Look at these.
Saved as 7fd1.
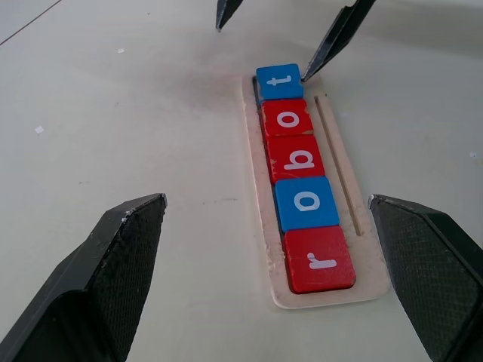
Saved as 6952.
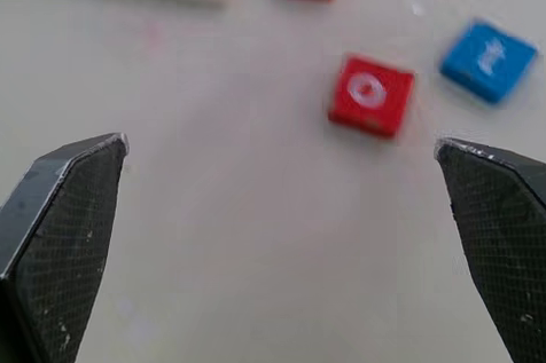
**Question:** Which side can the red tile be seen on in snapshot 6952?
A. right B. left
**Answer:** A

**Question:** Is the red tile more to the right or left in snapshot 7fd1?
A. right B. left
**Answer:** A

